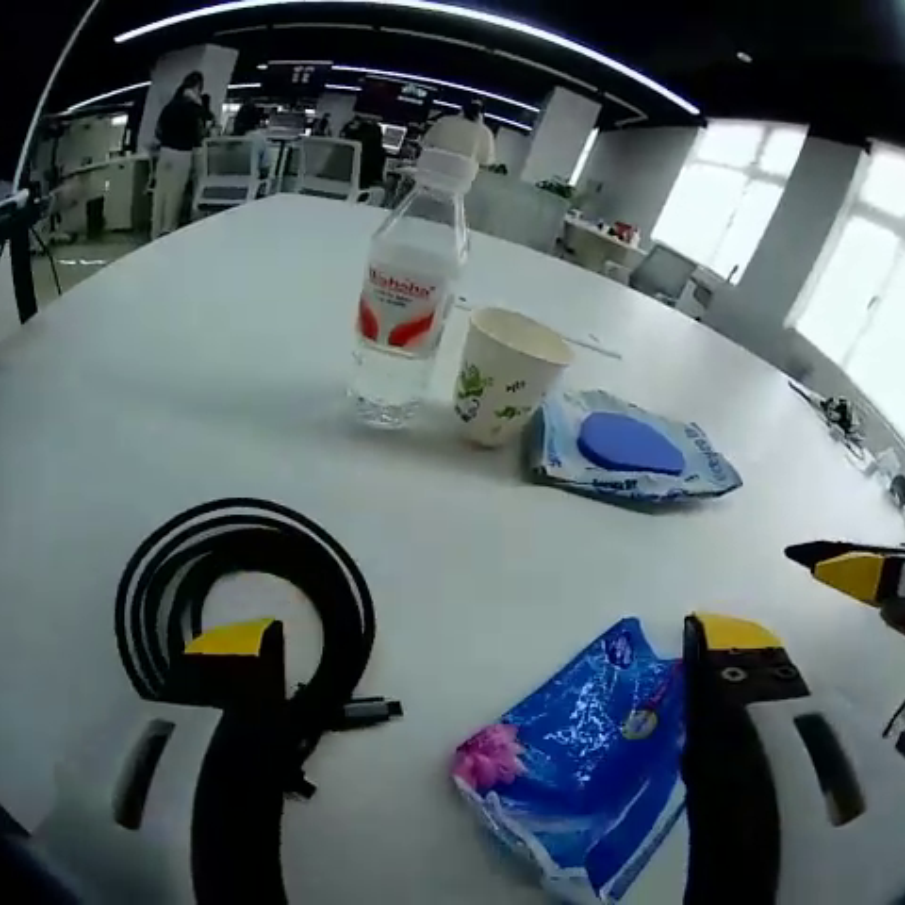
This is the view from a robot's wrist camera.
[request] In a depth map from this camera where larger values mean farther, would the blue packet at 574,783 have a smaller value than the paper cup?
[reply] Yes.
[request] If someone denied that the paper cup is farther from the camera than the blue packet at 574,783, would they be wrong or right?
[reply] Wrong.
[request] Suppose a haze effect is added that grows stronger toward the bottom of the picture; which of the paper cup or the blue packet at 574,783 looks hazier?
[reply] The blue packet.
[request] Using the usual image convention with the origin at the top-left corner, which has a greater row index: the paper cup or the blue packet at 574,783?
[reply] The blue packet.
